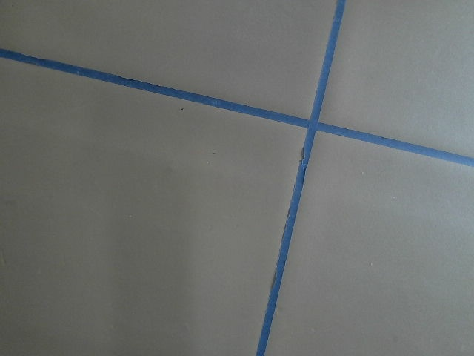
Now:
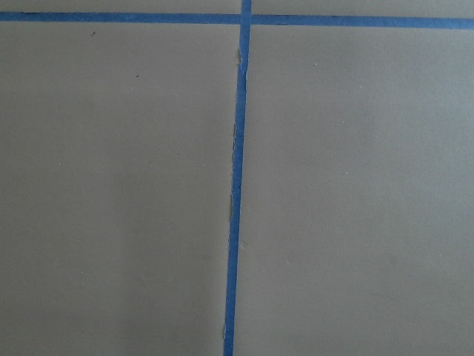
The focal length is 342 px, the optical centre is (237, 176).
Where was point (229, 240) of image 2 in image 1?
[267, 305]
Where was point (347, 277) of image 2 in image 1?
[357, 348]
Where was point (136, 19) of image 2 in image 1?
[221, 105]
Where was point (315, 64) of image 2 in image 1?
[362, 172]
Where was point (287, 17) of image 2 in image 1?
[347, 130]
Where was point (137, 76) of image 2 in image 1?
[213, 153]
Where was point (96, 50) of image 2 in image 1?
[181, 124]
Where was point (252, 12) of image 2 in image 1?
[319, 121]
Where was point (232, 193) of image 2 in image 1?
[276, 266]
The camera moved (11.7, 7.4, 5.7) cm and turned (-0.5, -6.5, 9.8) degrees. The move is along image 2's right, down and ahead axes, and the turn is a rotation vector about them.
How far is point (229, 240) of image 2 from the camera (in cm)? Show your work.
Match in image 1: (267, 305)
Lens distortion: small
Corrected for the turn = (267, 305) rotated by (0.5, 6.5, -9.8) degrees = (328, 294)
Shift in x = 328 − 229 = 99 px
Pixels from centre = 328 − 237 = 91 px
Depth = (focal length × move right − pixels from centre × move ahead) ÷ shift = (342 × 11.7 − 91 × 5.7) ÷ 99 = (4001.4 − 518.7) ÷ 99 = 3482.7 ÷ 99 = 35.2 cm
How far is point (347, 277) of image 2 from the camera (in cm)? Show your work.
Match in image 1: (357, 348)
Lens distortion: small
Corrected for the turn = (357, 348) rotated by (0.5, 6.5, -9.8) degrees = (431, 326)
Shift in x = 431 − 347 = 84 px
Pixels from centre = 431 − 237 = 194 px
Depth = (focal length × move right − pixels from centre × move ahead) ÷ shift = (342 × 11.7 − 194 × 5.7) ÷ 84 = (4001.4 − 1105.8) ÷ 84 = 2895.6 ÷ 84 = 34.5 cm
